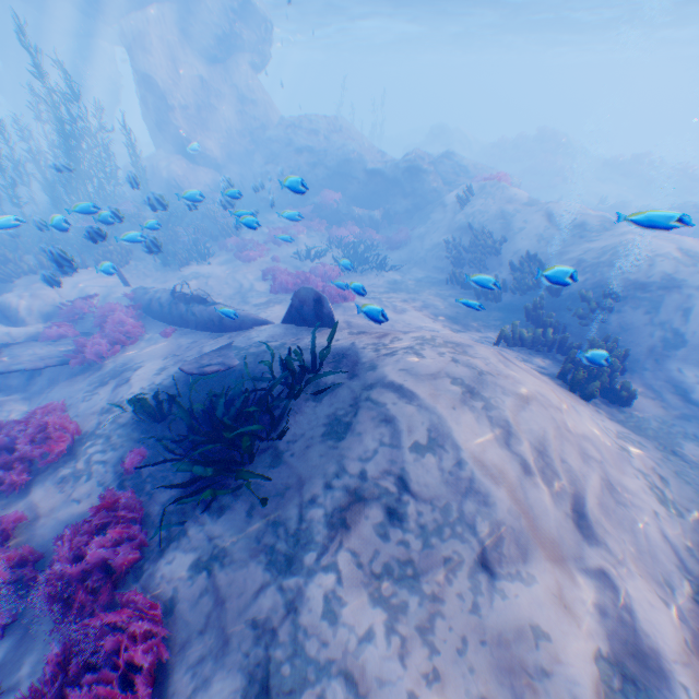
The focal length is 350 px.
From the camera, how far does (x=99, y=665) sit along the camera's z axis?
320 centimetres

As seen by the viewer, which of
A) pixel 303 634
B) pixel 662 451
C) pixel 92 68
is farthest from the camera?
pixel 92 68

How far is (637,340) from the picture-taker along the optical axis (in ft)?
28.0

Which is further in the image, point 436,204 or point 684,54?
point 684,54

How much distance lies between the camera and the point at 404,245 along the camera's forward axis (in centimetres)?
1794

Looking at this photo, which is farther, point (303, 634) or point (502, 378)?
point (502, 378)

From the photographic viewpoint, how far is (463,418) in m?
4.14

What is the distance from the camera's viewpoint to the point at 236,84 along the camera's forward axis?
23641 millimetres

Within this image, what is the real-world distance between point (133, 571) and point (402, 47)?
211 feet

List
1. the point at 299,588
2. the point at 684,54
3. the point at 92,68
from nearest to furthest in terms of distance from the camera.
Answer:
the point at 299,588 → the point at 92,68 → the point at 684,54

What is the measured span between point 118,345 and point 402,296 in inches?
351

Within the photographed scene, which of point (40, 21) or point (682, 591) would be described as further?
point (40, 21)

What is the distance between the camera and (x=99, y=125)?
18.1 m

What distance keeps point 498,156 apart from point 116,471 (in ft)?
129

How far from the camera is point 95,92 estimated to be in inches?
1226

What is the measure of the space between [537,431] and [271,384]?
3514mm

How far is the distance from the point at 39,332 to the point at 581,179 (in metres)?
37.9

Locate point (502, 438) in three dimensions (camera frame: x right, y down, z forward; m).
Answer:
(1.76, 1.02, 4.01)

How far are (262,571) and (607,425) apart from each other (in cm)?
593

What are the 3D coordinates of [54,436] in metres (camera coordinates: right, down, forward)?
(-5.06, 1.49, 5.99)

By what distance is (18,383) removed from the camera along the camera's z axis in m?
10.1

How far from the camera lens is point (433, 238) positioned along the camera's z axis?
1692 cm

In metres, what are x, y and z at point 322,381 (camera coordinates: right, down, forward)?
(-0.41, 0.50, 5.41)
